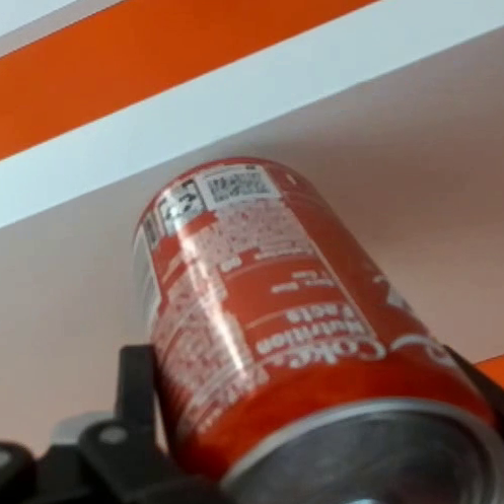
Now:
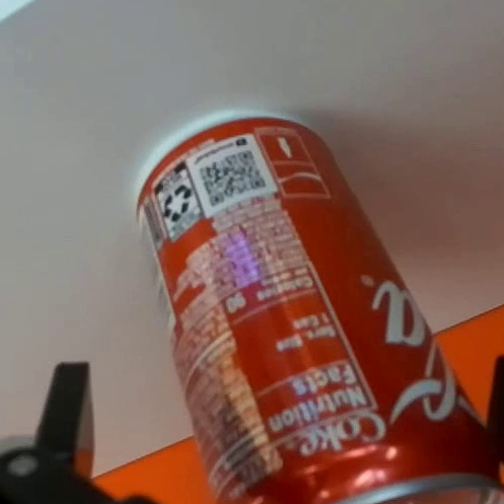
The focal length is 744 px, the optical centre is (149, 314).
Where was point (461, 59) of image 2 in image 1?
[403, 226]
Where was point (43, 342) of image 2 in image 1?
[46, 393]
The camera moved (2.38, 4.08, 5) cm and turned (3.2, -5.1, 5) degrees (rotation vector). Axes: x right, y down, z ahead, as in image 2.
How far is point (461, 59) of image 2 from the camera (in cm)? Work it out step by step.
Match in image 1: (403, 226)
Lens distortion: small
Corrected for the turn = (403, 226) rotated by (-3.2, 5.1, -5) degrees = (470, 240)
Disparity in y = 240 - 59 = 181 px
Pixels from centre = 240 - 314 = -74 px
Depth = (focal length · move down - pixels from centre · move ahead) / disparity = (744 · 4.08 - (-74) · 5) / 181 = (3035.52 - (-370)) / 181 = 3405.52 / 181 = 18.8 cm
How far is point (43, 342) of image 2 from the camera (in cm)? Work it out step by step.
Match in image 1: (46, 393)
Lens distortion: small
Corrected for the turn = (46, 393) rotated by (-3.2, 5.1, -5) degrees = (121, 440)
Disparity in y = 440 - 342 = 98 px
Pixels from centre = 440 - 314 = 126 px
Depth = (focal length · move down - pixels from centre · move ahead) / disparity = (744 · 4.08 - 126 · 5) / 98 = (3035.52 - 630) / 98 = 2405.52 / 98 = 24.5 cm
